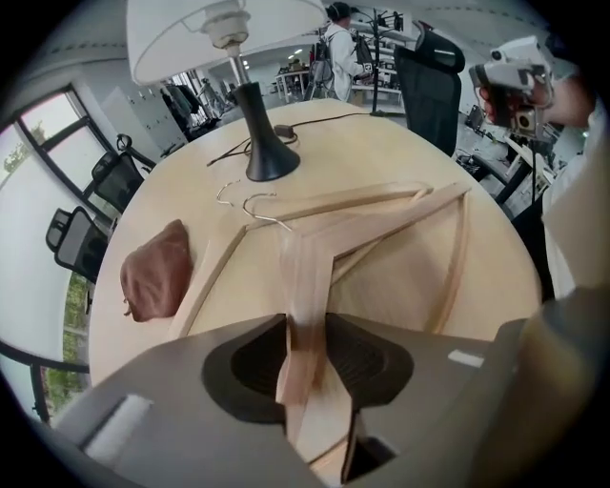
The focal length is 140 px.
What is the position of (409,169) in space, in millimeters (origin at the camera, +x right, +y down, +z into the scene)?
(172, -121, 192)

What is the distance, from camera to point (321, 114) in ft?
1.236

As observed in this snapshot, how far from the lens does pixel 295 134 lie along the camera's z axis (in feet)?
0.910

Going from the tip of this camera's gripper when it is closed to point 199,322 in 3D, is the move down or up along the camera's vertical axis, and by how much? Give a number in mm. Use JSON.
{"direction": "down", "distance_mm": 28}

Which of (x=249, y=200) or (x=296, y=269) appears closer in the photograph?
(x=296, y=269)

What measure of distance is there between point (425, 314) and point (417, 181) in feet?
0.611

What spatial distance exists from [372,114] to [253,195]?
0.455m

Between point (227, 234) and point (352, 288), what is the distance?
0.474ft

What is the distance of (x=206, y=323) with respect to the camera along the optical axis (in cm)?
11.6

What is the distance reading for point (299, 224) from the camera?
0.507 ft

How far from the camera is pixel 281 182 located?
205mm

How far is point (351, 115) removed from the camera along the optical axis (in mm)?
347

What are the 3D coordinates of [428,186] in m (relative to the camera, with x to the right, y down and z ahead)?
(0.173, -0.079, 0.158)

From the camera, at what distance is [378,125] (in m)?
0.295

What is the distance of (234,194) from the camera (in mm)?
208

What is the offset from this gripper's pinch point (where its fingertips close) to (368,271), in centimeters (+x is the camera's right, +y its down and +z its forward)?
(5.0, -2.7, 1.3)

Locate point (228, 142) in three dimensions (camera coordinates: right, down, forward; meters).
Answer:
(-0.236, -0.310, 0.363)

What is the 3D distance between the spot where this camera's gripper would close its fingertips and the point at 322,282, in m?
0.023

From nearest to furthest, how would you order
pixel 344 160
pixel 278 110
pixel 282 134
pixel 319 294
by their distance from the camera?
pixel 319 294, pixel 344 160, pixel 282 134, pixel 278 110

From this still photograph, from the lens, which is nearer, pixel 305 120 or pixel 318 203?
pixel 318 203

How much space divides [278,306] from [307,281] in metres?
0.035

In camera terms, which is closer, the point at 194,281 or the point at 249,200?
the point at 194,281

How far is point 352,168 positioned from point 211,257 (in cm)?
23.0

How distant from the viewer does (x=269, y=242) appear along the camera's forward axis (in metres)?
0.149

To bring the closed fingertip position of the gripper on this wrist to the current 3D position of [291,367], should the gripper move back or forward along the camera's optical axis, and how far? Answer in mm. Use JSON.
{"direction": "back", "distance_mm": 19}

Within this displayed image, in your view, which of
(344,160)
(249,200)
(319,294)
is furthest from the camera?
(344,160)
